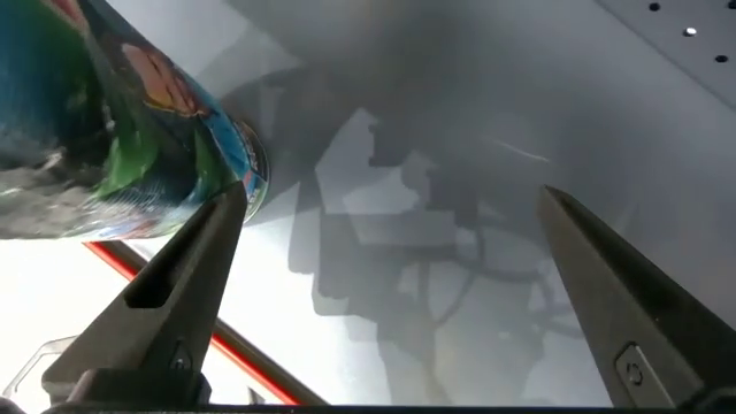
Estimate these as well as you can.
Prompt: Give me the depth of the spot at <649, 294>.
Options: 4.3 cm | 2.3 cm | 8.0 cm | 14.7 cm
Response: 8.0 cm

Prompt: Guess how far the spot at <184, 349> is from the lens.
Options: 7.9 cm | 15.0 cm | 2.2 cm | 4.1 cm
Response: 7.9 cm

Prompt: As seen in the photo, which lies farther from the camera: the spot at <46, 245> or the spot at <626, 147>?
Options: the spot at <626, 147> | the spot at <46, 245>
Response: the spot at <626, 147>

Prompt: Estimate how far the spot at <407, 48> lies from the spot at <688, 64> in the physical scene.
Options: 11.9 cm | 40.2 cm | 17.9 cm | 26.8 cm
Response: 17.9 cm

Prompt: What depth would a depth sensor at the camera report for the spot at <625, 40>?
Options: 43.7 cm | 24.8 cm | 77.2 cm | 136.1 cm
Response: 24.8 cm

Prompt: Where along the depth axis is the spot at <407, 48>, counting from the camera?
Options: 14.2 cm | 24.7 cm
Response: 24.7 cm

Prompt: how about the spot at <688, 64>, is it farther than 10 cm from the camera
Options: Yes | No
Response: Yes

